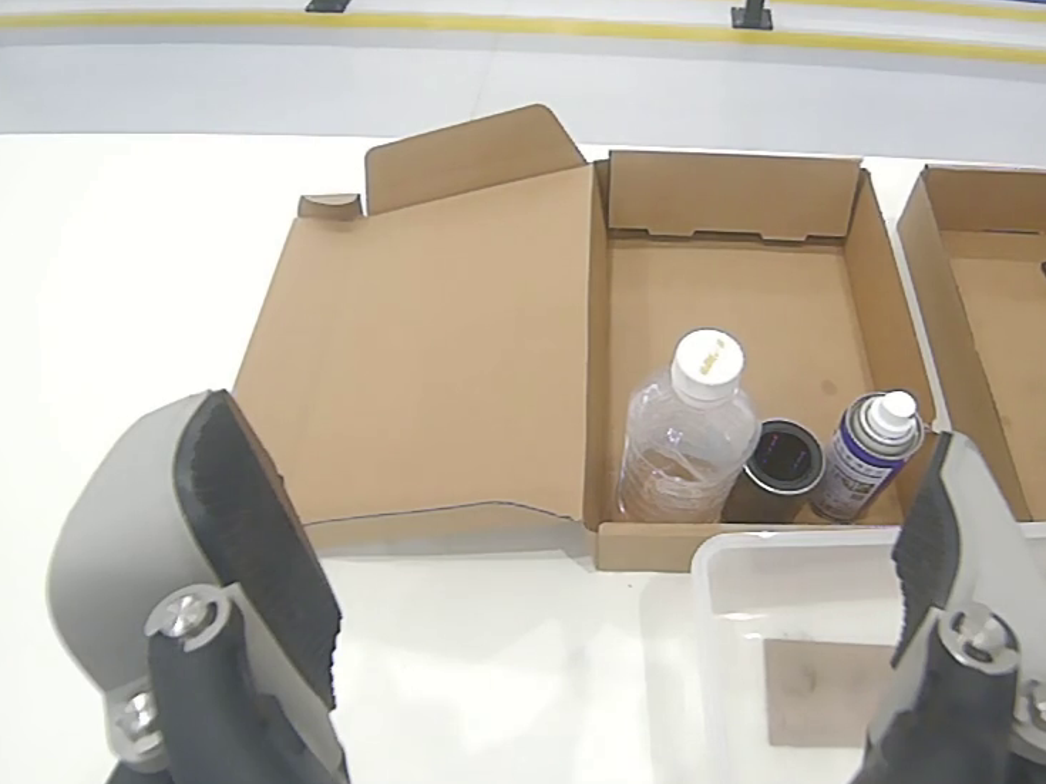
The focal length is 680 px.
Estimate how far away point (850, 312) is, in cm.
54.1
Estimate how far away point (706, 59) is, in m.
2.18
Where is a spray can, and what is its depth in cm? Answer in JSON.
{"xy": [873, 441], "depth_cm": 37.2}
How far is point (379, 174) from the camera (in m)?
0.57
